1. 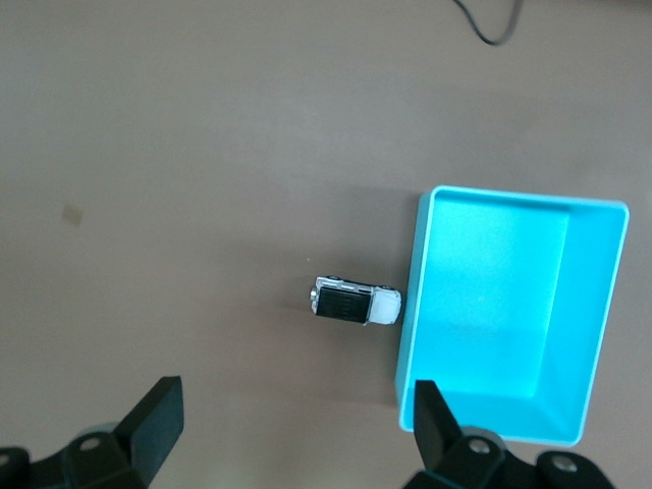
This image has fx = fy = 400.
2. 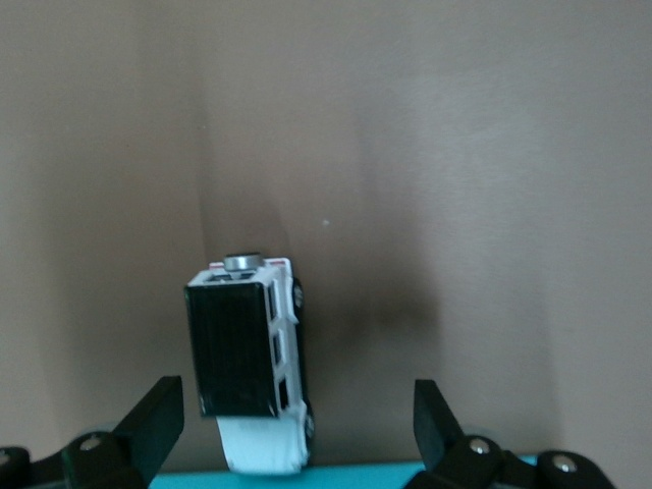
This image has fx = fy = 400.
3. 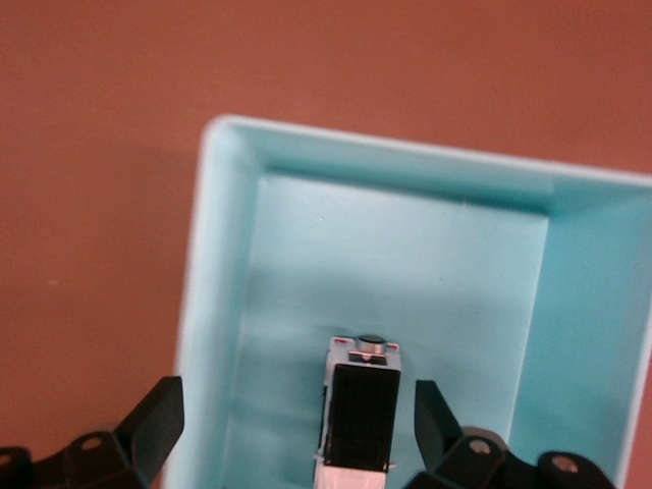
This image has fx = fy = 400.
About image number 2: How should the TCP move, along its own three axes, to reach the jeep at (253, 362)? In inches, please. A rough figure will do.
1 in to the left, 0 in up and 1 in forward to reach the jeep at (253, 362).

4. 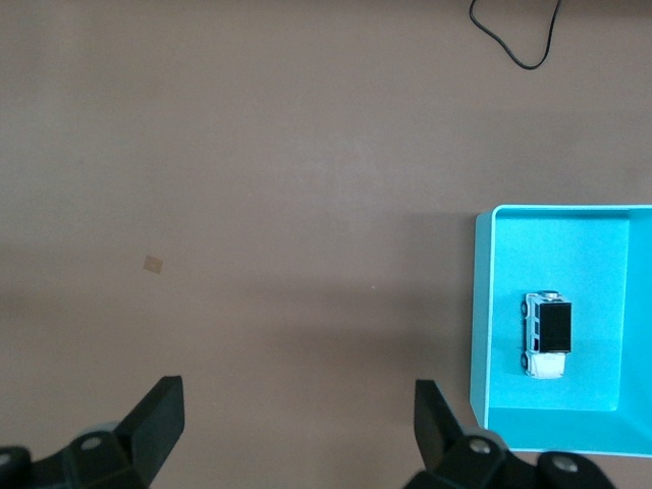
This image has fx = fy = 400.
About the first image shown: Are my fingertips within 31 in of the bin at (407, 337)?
Yes

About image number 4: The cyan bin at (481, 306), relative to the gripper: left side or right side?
I'd say right.

